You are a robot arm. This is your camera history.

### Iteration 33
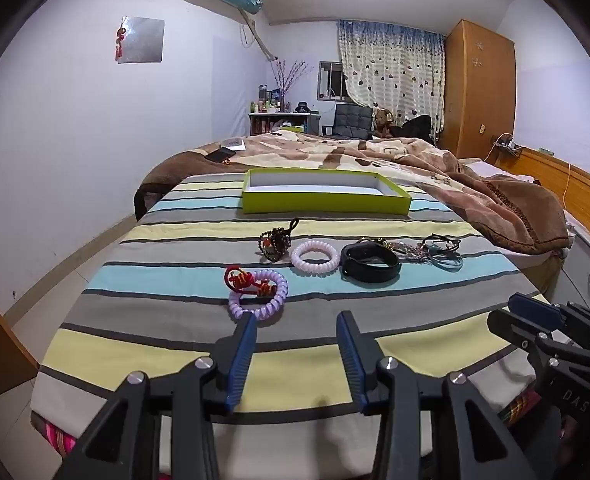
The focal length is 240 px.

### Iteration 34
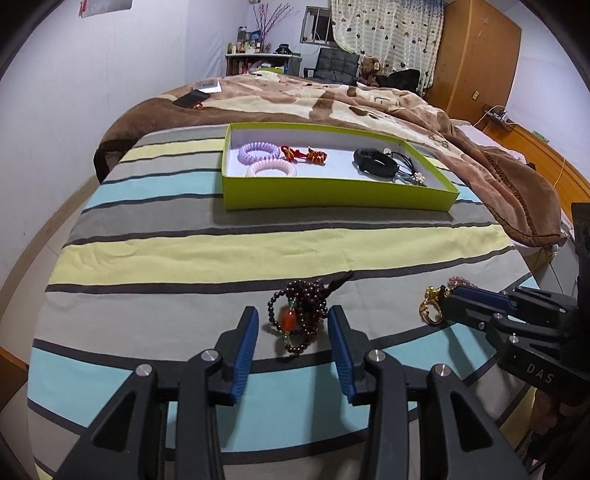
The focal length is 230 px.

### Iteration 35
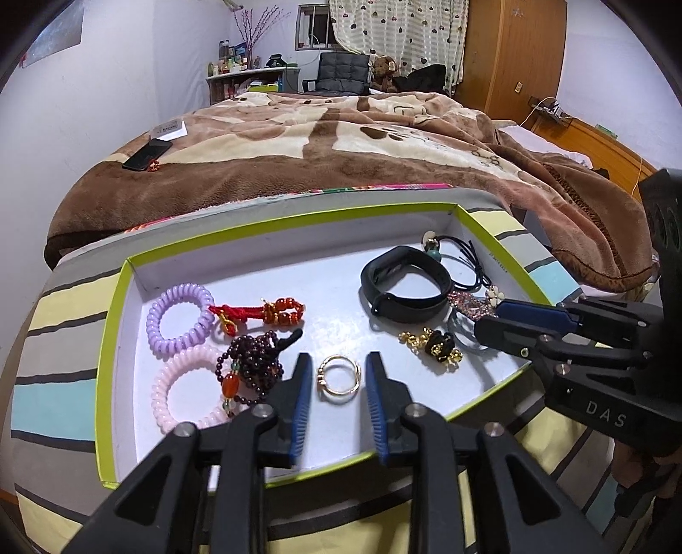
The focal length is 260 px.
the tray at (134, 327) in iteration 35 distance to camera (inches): 5.4
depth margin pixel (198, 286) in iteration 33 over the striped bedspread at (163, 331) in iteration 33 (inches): 2.1
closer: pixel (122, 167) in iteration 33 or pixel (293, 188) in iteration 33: pixel (293, 188) in iteration 33
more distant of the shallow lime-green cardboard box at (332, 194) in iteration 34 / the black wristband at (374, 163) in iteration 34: black wristband
